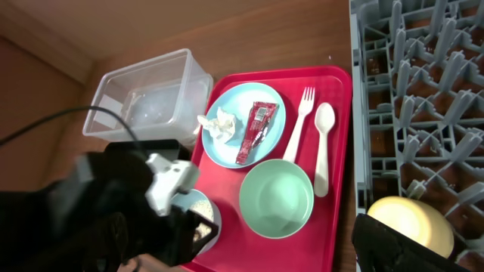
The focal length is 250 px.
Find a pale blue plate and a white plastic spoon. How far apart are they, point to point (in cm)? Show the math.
Pale blue plate: pixel (236, 101), depth ≈ 53.9 cm
White plastic spoon: pixel (325, 112), depth ≈ 42.6 cm
Difference across the image ≈ 16.1 cm
Depth difference = 53.9 - 42.6 = 11.3 cm
Total distance = sqrt(difference across the image^2 + depth difference^2) = sqrt(16.1^2 + 11.3^2) = 19.7 cm
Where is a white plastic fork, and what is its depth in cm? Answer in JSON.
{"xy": [306, 104], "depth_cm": 45.2}
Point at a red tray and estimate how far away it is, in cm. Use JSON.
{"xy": [243, 252], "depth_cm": 41.2}
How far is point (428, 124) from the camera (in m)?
0.341
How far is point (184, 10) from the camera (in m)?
0.674
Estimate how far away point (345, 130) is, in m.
0.394
